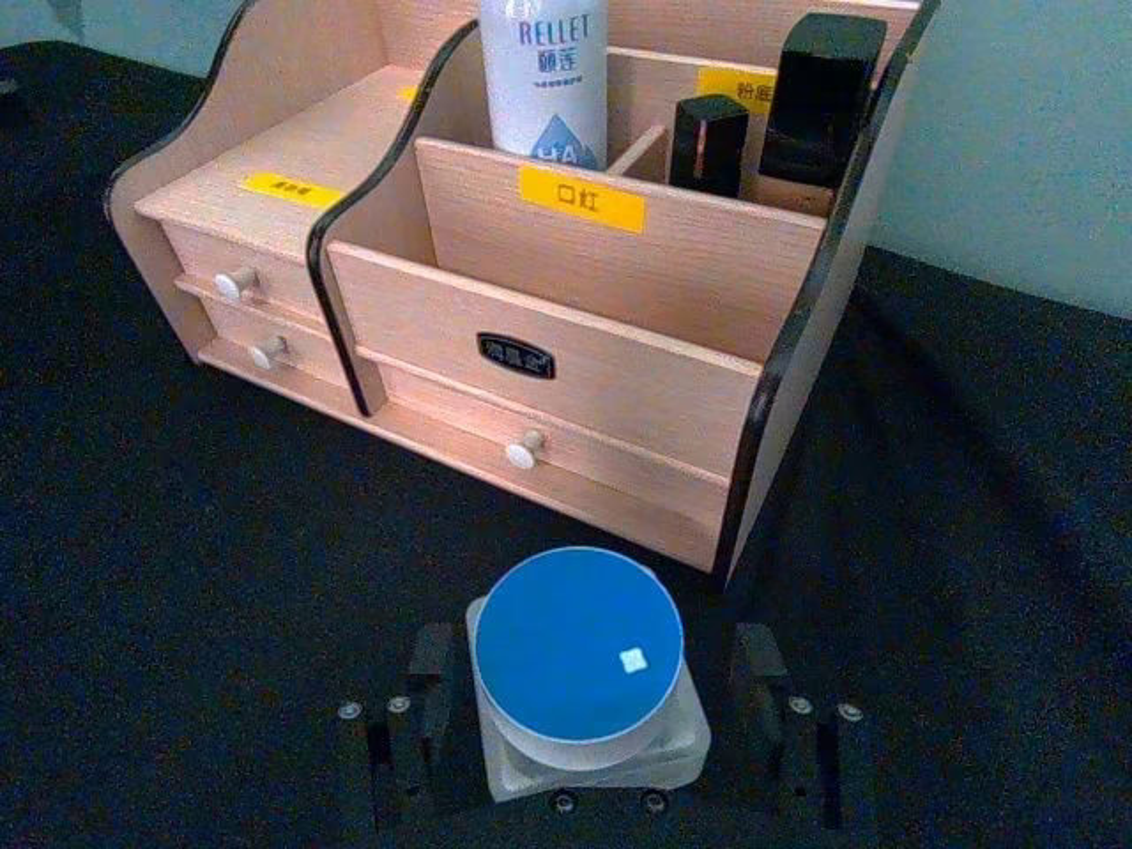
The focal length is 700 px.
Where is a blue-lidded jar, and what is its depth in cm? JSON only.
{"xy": [579, 642], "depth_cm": 17.4}
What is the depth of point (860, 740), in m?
0.12
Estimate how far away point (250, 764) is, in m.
0.21
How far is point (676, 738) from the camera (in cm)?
17.6
